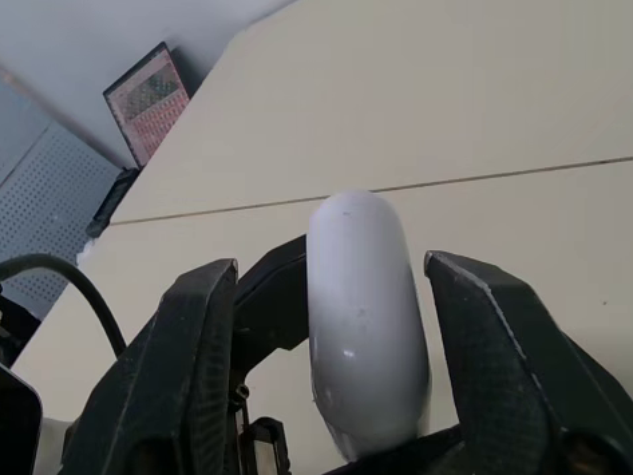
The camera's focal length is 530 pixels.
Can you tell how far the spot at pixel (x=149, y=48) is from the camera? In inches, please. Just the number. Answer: 38.9
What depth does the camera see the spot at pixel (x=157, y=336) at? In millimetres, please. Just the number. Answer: 70
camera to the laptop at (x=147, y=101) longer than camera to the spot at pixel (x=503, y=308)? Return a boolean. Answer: true
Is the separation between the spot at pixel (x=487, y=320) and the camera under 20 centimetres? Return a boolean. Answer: true
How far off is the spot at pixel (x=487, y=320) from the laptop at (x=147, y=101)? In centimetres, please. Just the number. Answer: 109.0
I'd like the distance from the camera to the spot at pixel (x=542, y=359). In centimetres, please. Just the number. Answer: 6.7
